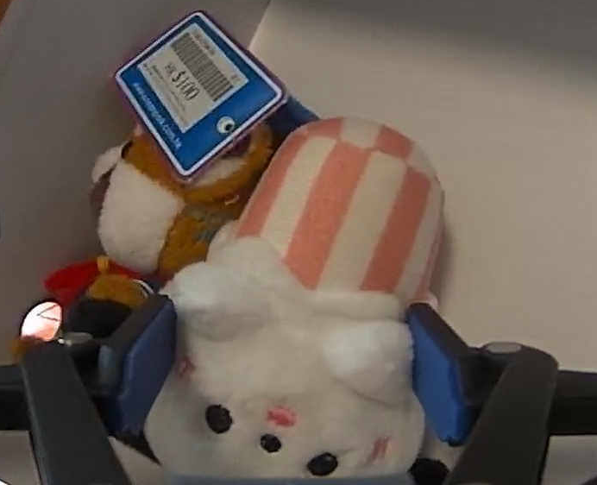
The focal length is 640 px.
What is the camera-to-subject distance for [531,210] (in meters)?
0.191

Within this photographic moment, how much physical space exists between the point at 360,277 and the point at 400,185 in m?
0.030

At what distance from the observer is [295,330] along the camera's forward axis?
5.20 inches

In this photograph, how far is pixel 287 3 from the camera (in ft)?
0.803

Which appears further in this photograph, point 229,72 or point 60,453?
point 229,72

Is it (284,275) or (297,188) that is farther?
(297,188)

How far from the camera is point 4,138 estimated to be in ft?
0.571

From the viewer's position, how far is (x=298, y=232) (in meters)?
0.148

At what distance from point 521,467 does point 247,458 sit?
73 mm

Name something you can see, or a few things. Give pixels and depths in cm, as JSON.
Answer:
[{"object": "tagged dog", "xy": [165, 211], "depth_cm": 17.6}, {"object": "pink-striped hat", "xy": [353, 206], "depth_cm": 15.3}]

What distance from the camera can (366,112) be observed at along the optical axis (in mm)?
222

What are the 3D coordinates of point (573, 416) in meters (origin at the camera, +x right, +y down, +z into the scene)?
(0.040, 0.027, 0.088)

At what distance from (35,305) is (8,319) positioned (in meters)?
0.012

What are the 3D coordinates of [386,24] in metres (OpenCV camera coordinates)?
(0.032, -0.078, 0.224)

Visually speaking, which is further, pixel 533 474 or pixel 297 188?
pixel 297 188

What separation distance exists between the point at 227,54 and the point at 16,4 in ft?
0.212

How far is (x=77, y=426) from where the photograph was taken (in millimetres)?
72

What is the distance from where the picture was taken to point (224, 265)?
141 millimetres
